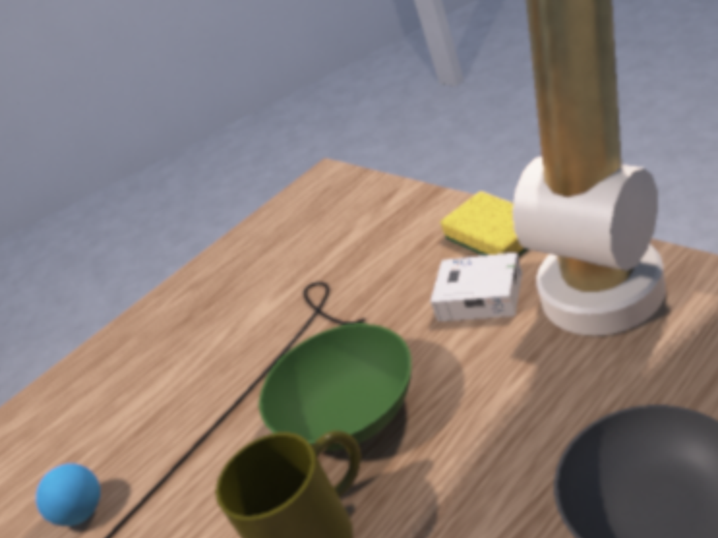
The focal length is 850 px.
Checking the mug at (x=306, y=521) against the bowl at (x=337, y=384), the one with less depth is the mug.
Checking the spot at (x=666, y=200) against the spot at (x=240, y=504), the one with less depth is the spot at (x=240, y=504).
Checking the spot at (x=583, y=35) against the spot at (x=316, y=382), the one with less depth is the spot at (x=583, y=35).
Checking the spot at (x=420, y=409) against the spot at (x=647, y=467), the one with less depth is the spot at (x=647, y=467).
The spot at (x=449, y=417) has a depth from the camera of 77.0cm.
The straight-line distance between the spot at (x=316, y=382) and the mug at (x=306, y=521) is 21.5cm.
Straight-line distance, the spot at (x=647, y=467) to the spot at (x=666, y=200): 160.6cm.
